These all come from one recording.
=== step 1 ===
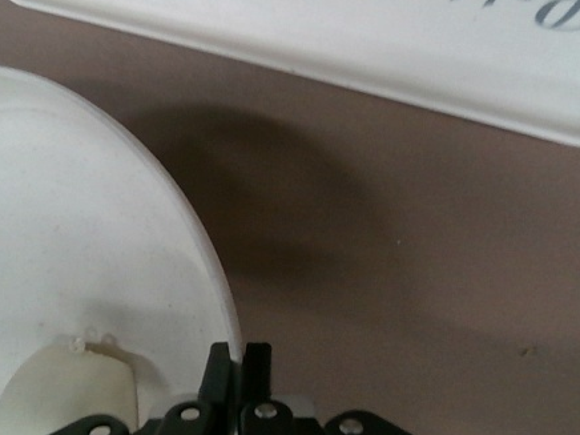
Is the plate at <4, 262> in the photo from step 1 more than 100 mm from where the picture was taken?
yes

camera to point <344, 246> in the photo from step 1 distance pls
approx. 220 mm

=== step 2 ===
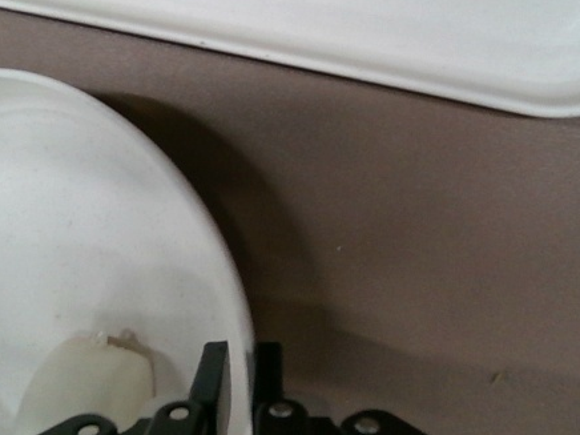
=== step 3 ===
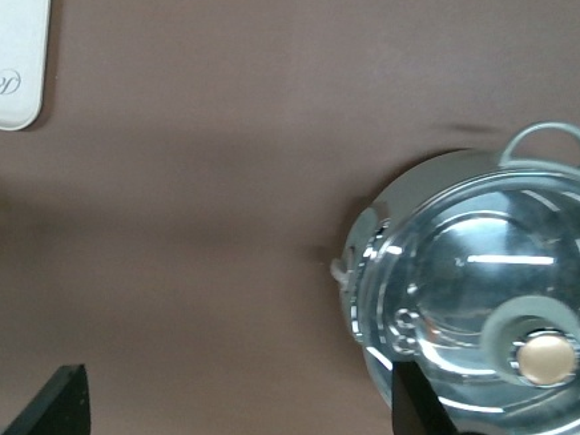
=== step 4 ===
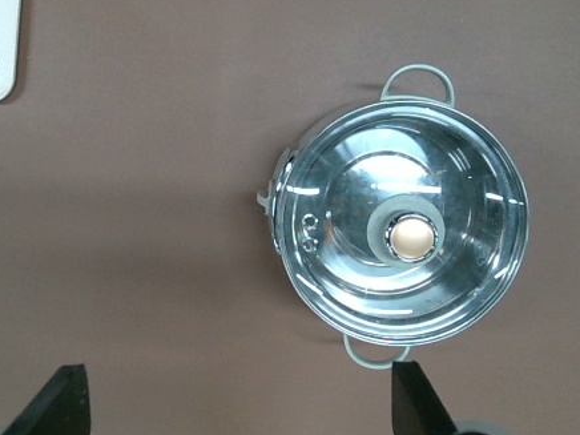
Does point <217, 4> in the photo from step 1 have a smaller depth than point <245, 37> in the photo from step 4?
yes

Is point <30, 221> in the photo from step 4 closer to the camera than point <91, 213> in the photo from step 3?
no

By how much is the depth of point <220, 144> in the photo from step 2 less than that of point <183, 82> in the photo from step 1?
45 mm

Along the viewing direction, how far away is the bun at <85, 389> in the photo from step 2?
approx. 193 mm

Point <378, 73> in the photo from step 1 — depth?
approx. 195 mm

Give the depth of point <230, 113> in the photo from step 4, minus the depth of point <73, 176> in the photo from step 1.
428 mm

